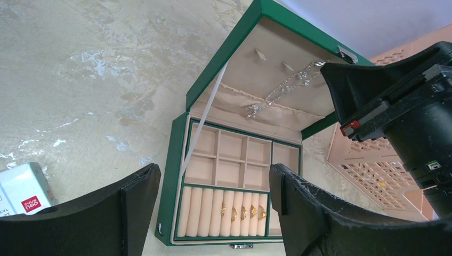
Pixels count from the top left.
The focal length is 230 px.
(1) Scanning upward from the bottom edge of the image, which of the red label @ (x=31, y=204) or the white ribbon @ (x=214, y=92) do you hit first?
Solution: the red label
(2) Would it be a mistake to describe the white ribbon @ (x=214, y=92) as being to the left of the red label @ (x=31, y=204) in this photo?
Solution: yes
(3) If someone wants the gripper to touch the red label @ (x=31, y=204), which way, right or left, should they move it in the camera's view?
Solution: left
